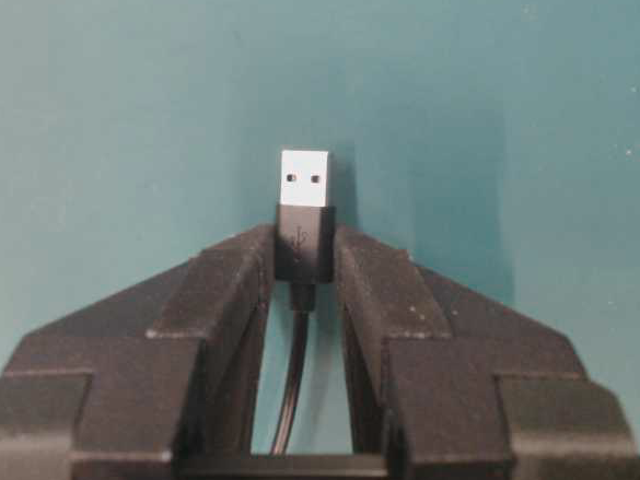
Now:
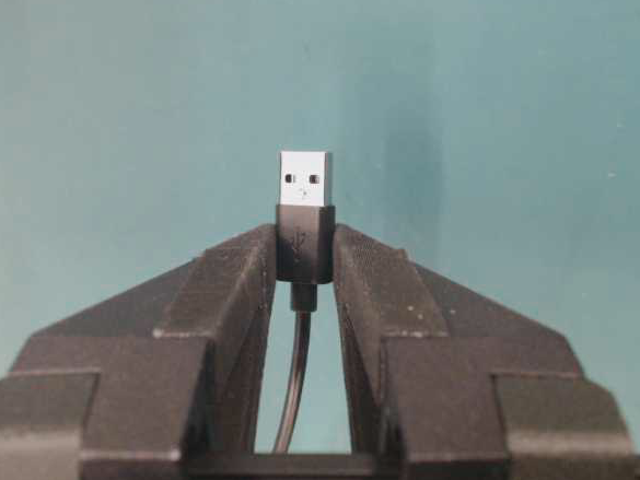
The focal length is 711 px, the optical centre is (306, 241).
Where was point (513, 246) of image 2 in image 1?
[544, 239]
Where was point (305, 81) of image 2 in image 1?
[258, 54]
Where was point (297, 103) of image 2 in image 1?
[250, 83]
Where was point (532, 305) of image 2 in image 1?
[573, 311]
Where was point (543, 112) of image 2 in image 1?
[571, 63]
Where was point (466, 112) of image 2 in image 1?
[469, 73]
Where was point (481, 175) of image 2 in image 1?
[496, 153]
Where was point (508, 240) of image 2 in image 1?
[536, 232]
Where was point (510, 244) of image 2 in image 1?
[539, 237]
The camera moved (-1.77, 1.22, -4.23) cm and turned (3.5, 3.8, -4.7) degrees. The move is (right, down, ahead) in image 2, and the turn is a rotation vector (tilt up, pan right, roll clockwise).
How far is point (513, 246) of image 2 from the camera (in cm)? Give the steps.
Match in image 1: (544, 239)
Lens distortion: small
Corrected for the turn = (544, 239) rotated by (-3.5, -3.8, 4.7) degrees = (491, 299)
Disparity in y = 299 - 246 = 53 px
Pixels from centre = 299 - 241 = 58 px
Depth = (focal length × move down - pixels from centre × move ahead) / disparity = (711 × 1.22 - 58 × (-4.23)) / 53 = (867.42 - (-245.34)) / 53 = 1112.76 / 53 = 21.0 cm
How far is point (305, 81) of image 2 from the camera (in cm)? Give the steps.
Match in image 1: (258, 54)
Lens distortion: small
Corrected for the turn = (258, 54) rotated by (-3.5, -3.8, 4.7) degrees = (225, 94)
Disparity in x = 225 - 305 = -80 px
Pixels from centre = 225 - 306 = -81 px
Depth = (focal length × move right - pixels from centre × move ahead) / disparity = (711 × (-1.77) - (-81) × (-4.23)) / (-80) = (-1258.47 - 342.63) / (-80) = -1601.1 / (-80) = 20.0 cm
